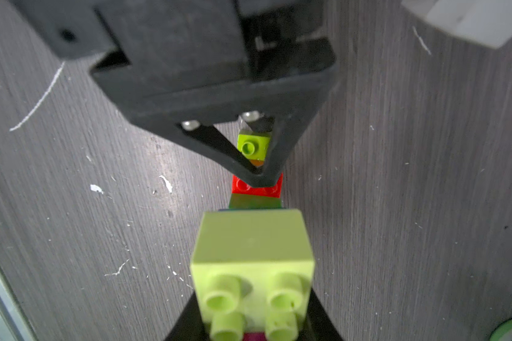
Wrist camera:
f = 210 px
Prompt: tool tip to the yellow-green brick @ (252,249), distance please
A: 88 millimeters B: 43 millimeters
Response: B

